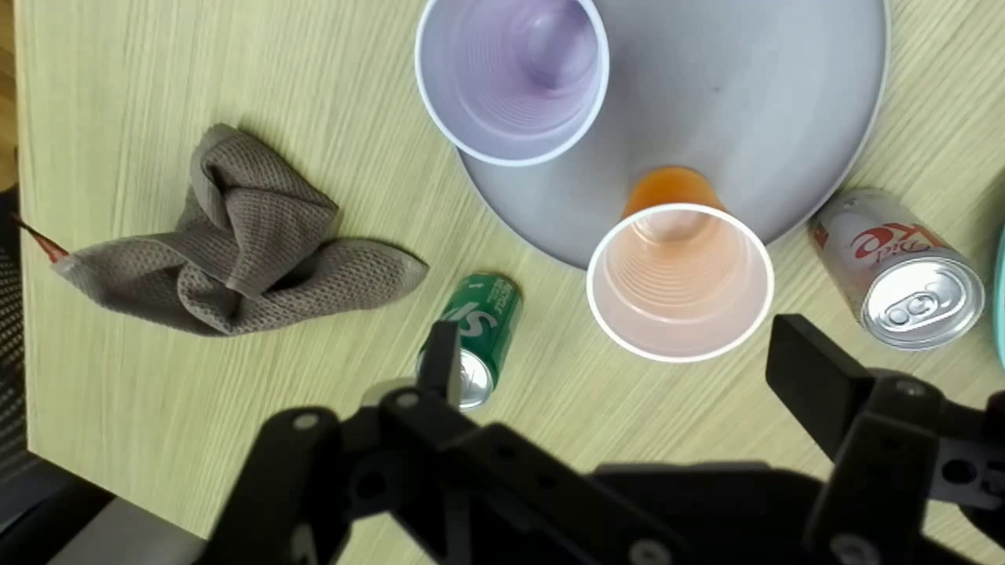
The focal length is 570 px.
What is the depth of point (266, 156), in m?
0.438
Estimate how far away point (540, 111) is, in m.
0.354
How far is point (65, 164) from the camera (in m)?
0.505
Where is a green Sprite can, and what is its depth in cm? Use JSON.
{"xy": [487, 322], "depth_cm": 39.4}
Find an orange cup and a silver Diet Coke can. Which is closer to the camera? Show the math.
Orange cup: at (682, 287), depth ≈ 36.2 cm
Silver Diet Coke can: at (903, 270), depth ≈ 28.5 cm
Compare the depths: 28.5 < 36.2
Closer: silver Diet Coke can
